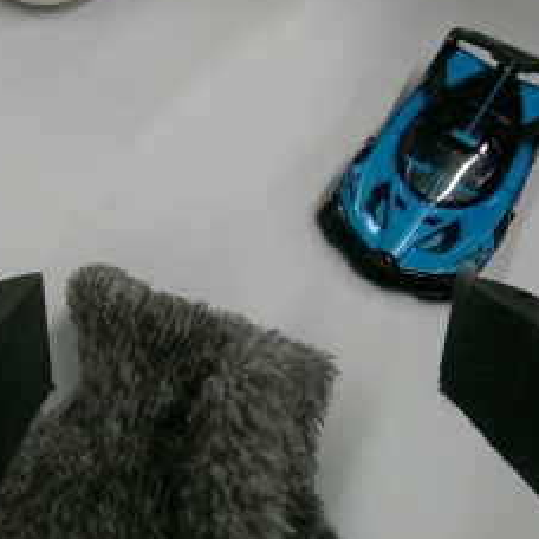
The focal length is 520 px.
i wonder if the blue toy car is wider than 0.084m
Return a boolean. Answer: False
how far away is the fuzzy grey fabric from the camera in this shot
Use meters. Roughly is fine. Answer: 0.11m
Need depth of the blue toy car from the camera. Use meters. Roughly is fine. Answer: 0.20m
